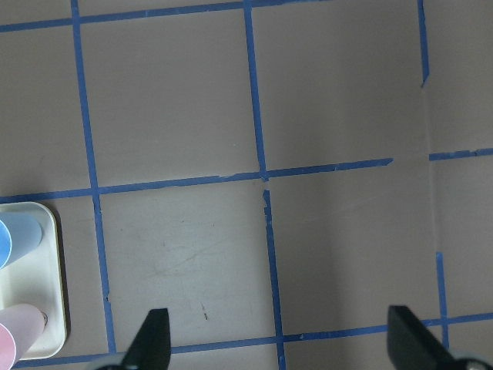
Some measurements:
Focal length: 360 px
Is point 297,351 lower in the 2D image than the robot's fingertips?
Yes.
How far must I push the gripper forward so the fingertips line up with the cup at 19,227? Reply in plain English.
The gripper's remaining advance to be level with the cup at 19,227 is 0.289 m.
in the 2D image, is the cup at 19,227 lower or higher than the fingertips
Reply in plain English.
In the 2D image, the cup at 19,227 appears higher than the fingertips.
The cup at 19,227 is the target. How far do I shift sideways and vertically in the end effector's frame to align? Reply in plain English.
The in-plane displacement from the gripper axis to the cup at 19,227 amounts to 0.302 m left and 0.026 m down.
